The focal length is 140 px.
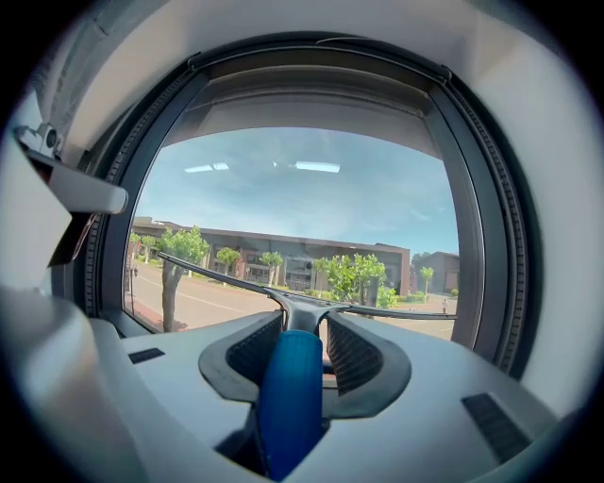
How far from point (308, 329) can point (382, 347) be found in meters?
0.053

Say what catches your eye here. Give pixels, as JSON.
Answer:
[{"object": "blade", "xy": [378, 313]}, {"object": "glass", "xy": [303, 208]}]

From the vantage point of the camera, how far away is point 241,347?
54mm

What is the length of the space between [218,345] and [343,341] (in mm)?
67

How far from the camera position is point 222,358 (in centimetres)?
4.1

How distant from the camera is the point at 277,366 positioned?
65 mm

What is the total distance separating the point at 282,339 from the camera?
0.267 feet

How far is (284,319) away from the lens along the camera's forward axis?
0.095 meters

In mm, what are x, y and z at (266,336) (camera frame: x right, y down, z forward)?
(-24, 57, 76)

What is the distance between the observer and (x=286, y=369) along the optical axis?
63mm

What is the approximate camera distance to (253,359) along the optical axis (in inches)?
2.48

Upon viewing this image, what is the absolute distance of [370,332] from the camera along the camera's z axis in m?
0.063

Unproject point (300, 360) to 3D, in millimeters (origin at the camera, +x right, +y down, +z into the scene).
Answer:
(-3, 68, 68)

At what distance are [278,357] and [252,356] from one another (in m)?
0.017
